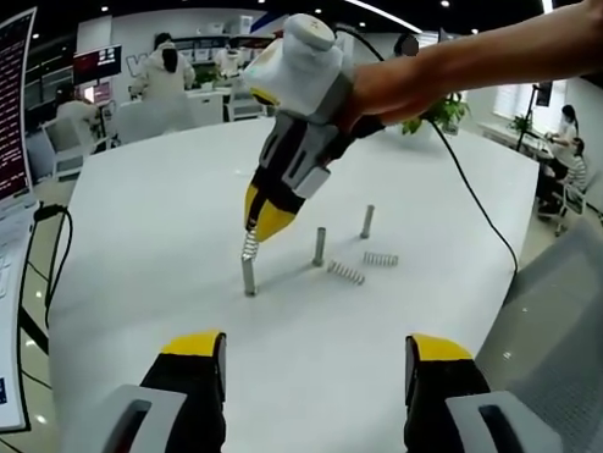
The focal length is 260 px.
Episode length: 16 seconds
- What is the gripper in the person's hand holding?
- A metal spring
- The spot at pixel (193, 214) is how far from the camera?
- I'd estimate 0.454 m.
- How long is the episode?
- The episode is 16 seconds long.
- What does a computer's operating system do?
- It manages the computer's hardware and lets other programs run on it.
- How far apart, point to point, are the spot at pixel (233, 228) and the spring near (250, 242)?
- I'd say 0.168 m.
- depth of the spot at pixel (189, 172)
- It's about 0.613 m away.
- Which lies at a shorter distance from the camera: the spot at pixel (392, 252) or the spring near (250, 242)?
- The spring near (250, 242) is nearer.
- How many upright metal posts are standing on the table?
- Three
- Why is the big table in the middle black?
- The big table isn't black; it's white.
